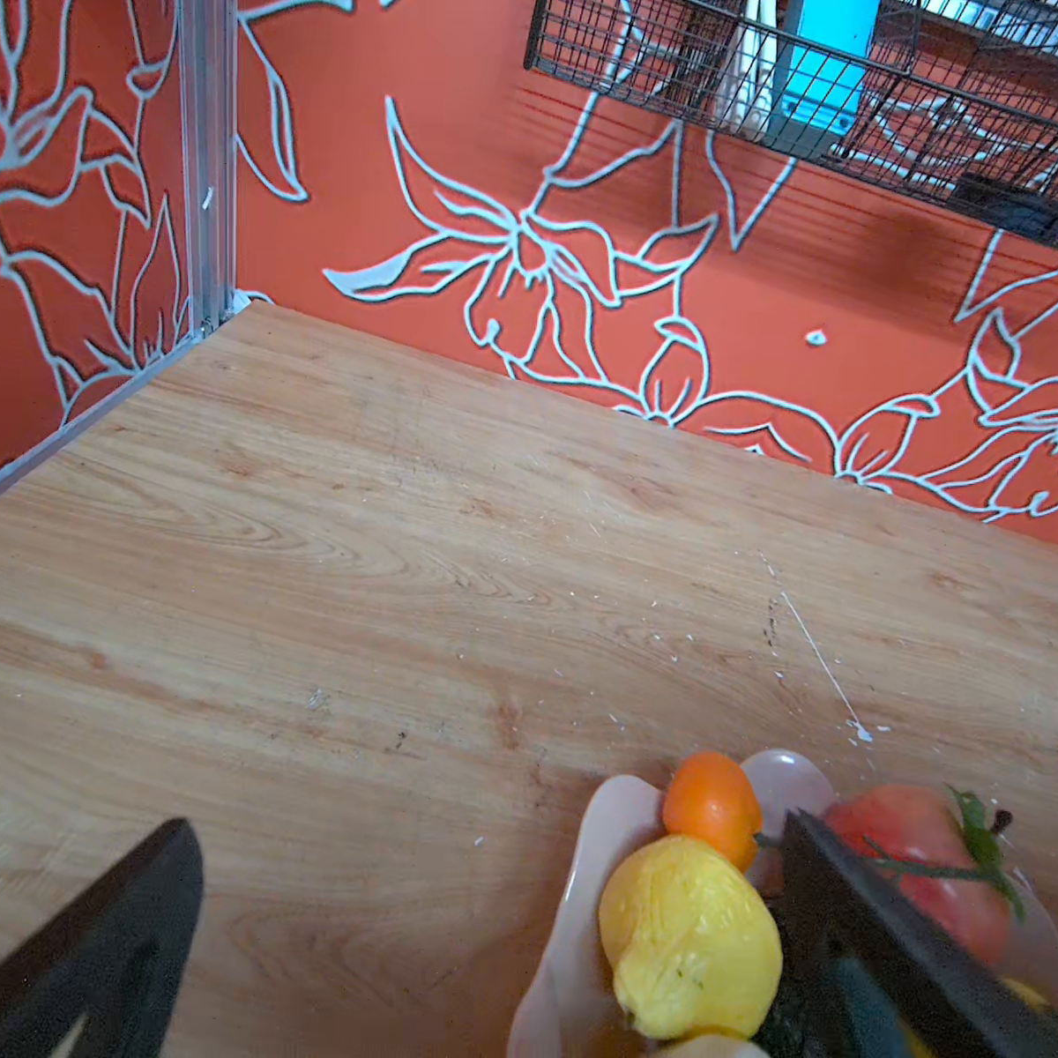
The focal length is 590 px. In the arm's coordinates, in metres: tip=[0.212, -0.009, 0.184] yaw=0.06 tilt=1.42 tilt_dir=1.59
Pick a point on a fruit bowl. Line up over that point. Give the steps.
Fruit bowl: at (570, 1019)
Where the gripper would land: below the image
Error right in the image ≈ 0.064 m
Error up in the image ≈ 0.018 m
Image right, in the arm's axes = (cos(yaw), sin(yaw)) = (cos(0.06), sin(0.06)) = (0.998, 0.060)
Image up, in the arm's axes = (-sin(yaw), cos(yaw)) = (-0.060, 0.998)
Move = error right × image right + error up × image up = 0.064 × (0.998, 0.060) + 0.018 × (-0.060, 0.998) = (0.063, 0.022) m
Goal = tip + move = (0.212, -0.009) + (0.063, 0.022) = (0.275, 0.013) m
Distance to move = √(0.063² + 0.022²) = 0.067 m
Lined up before moving (within 0.02 m)? 0.067 ≥ 0.02, so no
